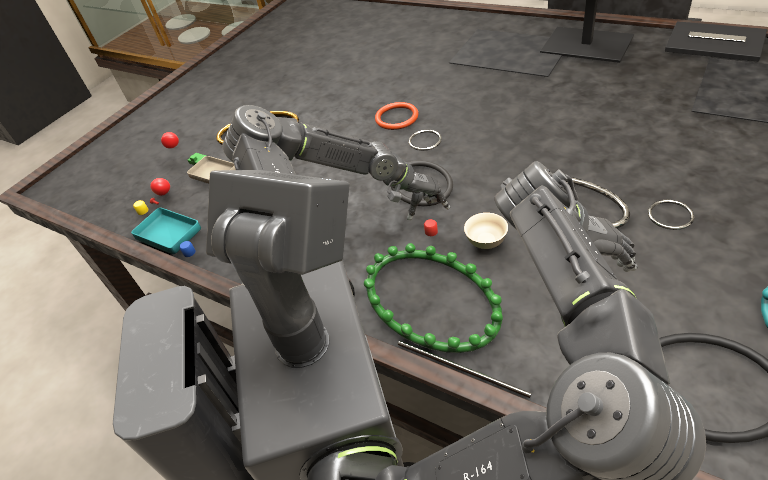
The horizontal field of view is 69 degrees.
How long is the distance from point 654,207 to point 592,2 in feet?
2.625

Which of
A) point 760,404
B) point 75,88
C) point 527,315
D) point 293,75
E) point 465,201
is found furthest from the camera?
point 75,88

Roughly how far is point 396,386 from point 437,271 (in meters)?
0.799

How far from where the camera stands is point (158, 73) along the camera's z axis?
3.269m

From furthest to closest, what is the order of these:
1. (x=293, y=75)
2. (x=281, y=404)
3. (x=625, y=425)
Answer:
(x=293, y=75)
(x=281, y=404)
(x=625, y=425)

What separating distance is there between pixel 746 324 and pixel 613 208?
0.384 meters

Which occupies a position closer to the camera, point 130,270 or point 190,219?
point 190,219

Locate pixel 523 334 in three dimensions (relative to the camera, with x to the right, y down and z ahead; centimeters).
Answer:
(28.2, 19.1, 112.2)

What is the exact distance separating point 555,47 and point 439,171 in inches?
28.33

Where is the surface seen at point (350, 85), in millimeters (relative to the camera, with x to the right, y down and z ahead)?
(-116, -535, 1920)

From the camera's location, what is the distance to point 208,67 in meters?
2.184

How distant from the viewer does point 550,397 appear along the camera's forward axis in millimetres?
458

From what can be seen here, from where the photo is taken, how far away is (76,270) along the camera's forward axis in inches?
102.84

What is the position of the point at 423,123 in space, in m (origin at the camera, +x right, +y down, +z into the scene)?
(0.121, -0.356, 1.694)

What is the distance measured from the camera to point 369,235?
1.389 m

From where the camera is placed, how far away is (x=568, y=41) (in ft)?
6.159

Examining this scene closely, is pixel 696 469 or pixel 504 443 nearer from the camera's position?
pixel 696 469

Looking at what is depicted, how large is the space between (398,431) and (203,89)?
1.410m

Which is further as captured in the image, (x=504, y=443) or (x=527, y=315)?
(x=527, y=315)

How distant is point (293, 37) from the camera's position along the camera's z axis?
88.93 inches

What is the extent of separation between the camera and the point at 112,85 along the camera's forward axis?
154.77 inches

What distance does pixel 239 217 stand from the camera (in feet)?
1.805

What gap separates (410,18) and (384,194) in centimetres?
106.2
